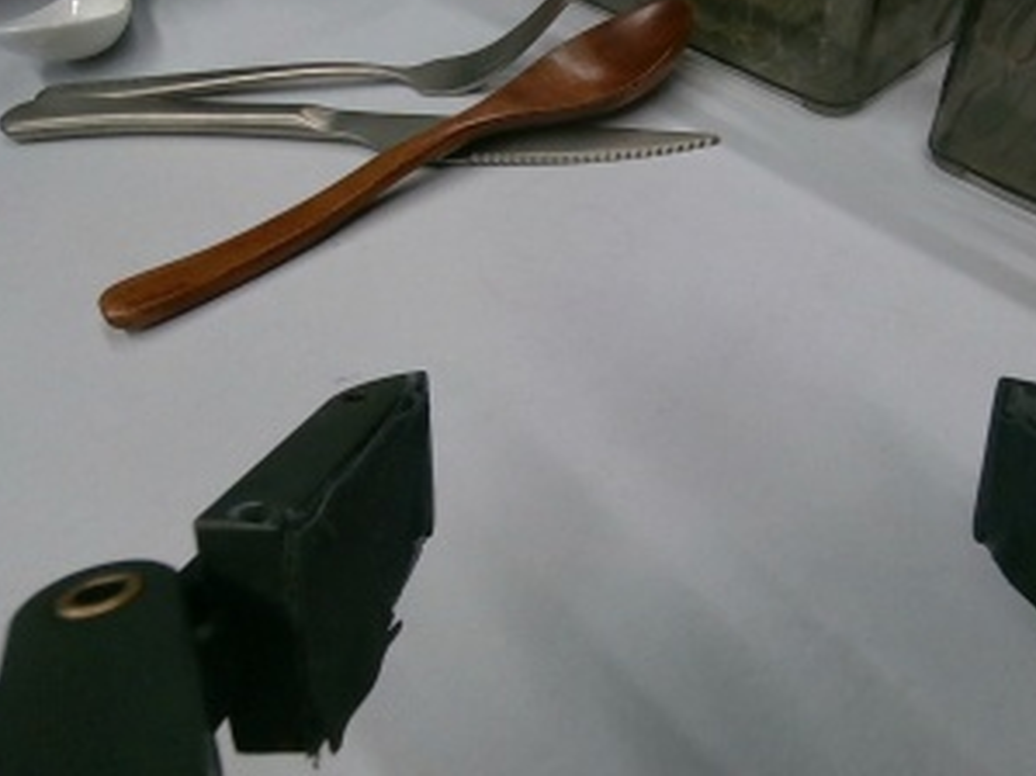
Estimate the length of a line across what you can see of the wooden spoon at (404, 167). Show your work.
Actual size ≈ 17.8 cm
Edges: (106, 317), (691, 24)
Apparent size = √((691 - 106)² + (317 - 24)²) = 654 px
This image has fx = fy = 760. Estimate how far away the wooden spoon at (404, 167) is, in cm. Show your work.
Depth = focal length · actual size / apparent size = 760 · 17.8 / 654 = 20.7 cm
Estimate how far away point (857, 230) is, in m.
0.188
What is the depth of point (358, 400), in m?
0.084
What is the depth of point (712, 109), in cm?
22.7
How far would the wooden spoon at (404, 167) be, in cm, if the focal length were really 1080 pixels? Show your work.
Depth = focal length · actual size / apparent size = 1080 · 17.8 / 654 = 29.4 cm
